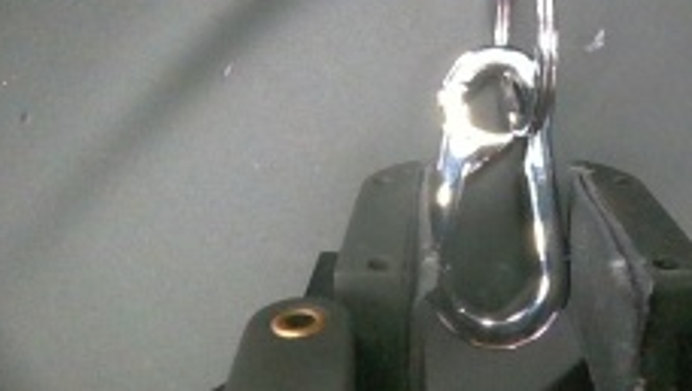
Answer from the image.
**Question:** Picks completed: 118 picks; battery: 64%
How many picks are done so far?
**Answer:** 118 picks are done so far.

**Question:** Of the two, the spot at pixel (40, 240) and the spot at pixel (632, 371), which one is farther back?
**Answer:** the spot at pixel (40, 240)

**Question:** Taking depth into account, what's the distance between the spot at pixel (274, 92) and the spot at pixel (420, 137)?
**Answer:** ~1.2 inches

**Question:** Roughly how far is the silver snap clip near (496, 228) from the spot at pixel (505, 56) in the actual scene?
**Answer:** ~1.0 inches

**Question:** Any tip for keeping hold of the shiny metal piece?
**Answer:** Grip it firmly, smooth metal can slip.

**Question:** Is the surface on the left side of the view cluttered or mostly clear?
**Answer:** Mostly clear, just small specks.

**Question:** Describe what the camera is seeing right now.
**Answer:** A shiny silver metal clip is at the dark gripper jaws, with more metal running up from its top end. Behind it is a plain grey surface with a few pale specks and a soft diagonal shadow. A dark part with a brass-coloured ringed hole sits at the lower edge.

